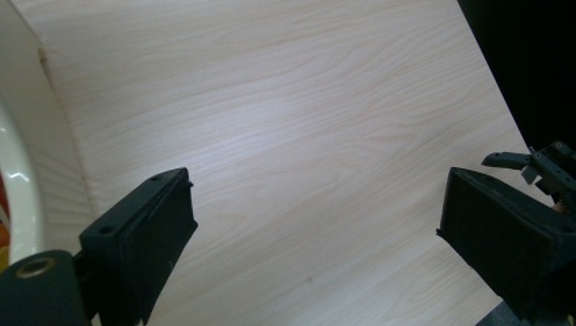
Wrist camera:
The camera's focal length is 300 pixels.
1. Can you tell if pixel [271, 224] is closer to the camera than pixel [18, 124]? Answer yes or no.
No
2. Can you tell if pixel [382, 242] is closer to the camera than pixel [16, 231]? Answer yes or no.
No
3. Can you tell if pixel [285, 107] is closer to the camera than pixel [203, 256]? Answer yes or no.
No
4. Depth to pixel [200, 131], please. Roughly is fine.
About 0.29 meters
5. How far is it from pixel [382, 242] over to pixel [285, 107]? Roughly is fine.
About 0.19 meters
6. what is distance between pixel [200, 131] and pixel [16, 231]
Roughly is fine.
About 0.19 meters
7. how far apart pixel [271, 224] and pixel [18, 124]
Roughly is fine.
About 0.21 meters
